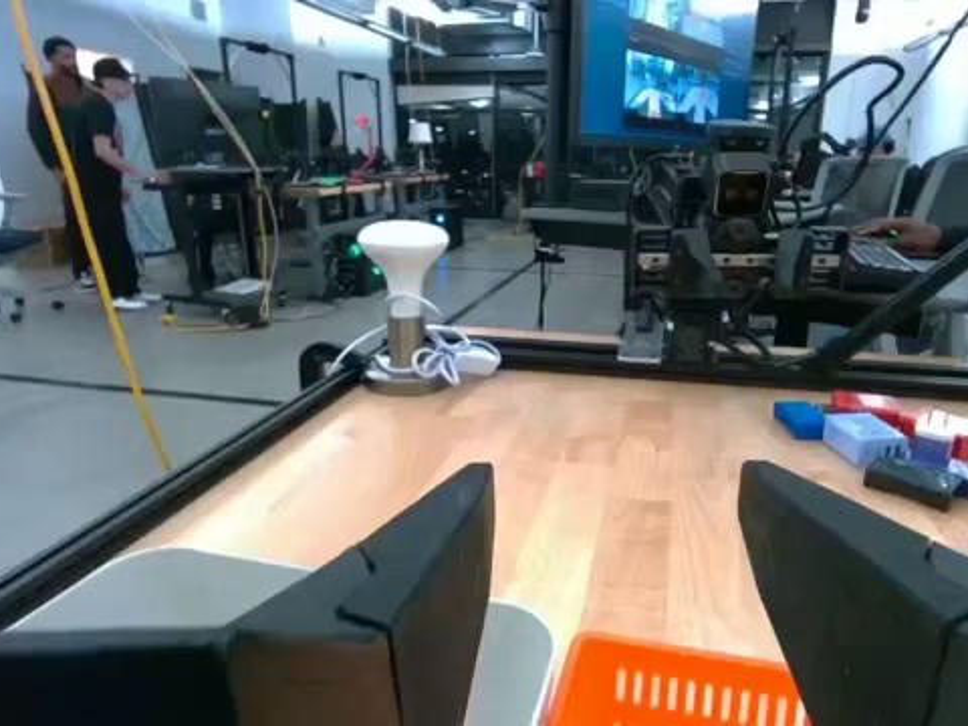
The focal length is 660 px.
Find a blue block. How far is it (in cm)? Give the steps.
Pixel: (864, 440)
Endpoints: (825, 440), (906, 440)
Span in the image = 906 - 825 = 81 px
Physical span ≈ 6.6 cm
Depth = focal length * physical span / span in the image = 660 * 6.6 / 81 = 53.8 cm
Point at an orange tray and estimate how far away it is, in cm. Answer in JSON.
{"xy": [636, 682], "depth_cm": 25.6}
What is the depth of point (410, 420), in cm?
63.3
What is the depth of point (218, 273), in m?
4.609
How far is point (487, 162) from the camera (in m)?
5.215
